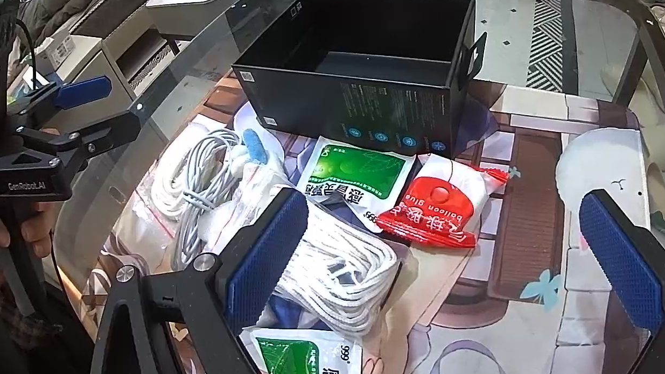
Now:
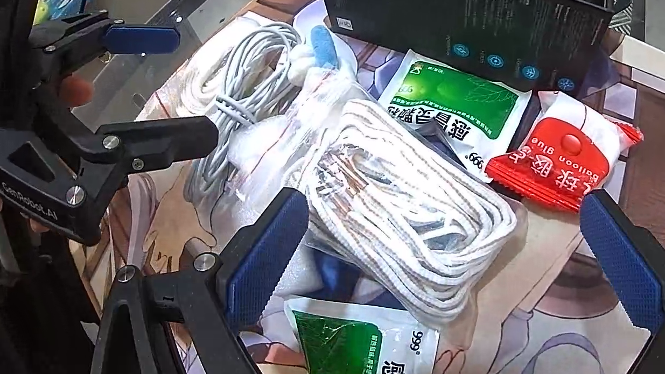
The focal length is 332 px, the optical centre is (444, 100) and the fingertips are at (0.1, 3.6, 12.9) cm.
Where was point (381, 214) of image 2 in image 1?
[300, 262]
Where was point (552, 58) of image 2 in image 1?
[419, 129]
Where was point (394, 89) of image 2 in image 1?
[310, 170]
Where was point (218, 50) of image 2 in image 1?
[179, 152]
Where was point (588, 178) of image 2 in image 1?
[452, 219]
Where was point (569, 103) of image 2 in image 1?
[438, 162]
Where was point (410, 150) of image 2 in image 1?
[315, 217]
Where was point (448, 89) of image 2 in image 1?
[347, 165]
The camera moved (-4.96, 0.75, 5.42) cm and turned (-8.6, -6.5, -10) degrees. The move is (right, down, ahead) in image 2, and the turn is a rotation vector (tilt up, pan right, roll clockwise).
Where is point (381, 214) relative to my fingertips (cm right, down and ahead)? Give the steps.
Match in image 1: (300, 262)
Lens distortion: too large to triangulate
Depth by eye ≈ 12.2 cm
Right of the camera ≈ -2.5 cm
Down from the camera ≈ 4.5 cm
From the fingertips = (right, down, depth) − fingertips = (-2.5, 4.5, 12.2) − (0.1, 3.6, 12.9) = (-2.6, 0.9, -0.7) cm
Would closing now pinch that exact spot? maybe
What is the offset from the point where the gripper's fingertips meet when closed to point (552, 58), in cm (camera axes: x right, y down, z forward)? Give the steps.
Match in image 1: (419, 129)
Lens distortion: small
Corrected for the turn = (419, 129) rotated by (8.6, 6.5, 10) degrees = (456, 78)
Parallax in x = 456 − 552 = -96 px
Pixels from centre = 456 − 444 = 12 px
Depth = (focal length × move right − pixels from centre × move ahead) ÷ parallax = (332 × (-4.96) − 12 × 5.42) ÷ (-96) = (-1646.72 − 65.04) ÷ (-96) = -1711.76 ÷ (-96) = 17.8 cm
Right of the camera ≈ 6.1 cm
Down from the camera ≈ -2.4 cm
From the fingertips = (right, down, depth) − fingertips = (6.1, -2.4, 17.8) − (0.1, 3.6, 12.9) = (6.0, -6.0, 4.9) cm
Would closing now pinch that exact spot? no
